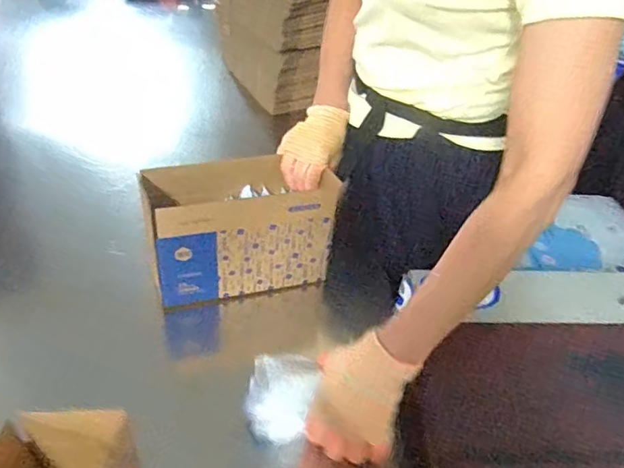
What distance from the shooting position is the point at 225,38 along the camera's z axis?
125.4cm

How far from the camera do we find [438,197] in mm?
721

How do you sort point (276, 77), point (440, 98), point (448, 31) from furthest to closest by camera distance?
point (276, 77) → point (440, 98) → point (448, 31)

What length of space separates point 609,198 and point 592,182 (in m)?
0.060

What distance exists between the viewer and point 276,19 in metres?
1.019

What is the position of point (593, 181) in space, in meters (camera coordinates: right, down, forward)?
(0.668, -0.126, 1.286)

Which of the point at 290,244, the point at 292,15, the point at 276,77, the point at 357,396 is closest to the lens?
the point at 357,396

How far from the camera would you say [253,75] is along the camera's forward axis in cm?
118.6

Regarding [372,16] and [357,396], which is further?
[372,16]

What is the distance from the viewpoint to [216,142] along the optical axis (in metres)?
1.383

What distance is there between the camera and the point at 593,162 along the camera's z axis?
127.2cm

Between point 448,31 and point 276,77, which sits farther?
point 276,77

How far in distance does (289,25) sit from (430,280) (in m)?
0.698

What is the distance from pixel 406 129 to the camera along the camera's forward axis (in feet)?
2.319

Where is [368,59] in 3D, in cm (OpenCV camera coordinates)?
(7.3, -22.8, 68.3)

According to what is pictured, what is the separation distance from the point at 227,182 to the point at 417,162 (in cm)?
26.5

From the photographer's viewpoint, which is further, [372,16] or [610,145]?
[610,145]

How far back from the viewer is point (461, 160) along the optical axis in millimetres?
685

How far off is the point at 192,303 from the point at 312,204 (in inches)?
8.73

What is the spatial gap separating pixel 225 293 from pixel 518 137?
42.9cm

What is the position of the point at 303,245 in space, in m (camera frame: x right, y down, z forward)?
(-0.012, 0.017, 0.733)

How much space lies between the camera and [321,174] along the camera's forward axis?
72.6 centimetres

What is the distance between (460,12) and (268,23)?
576 millimetres
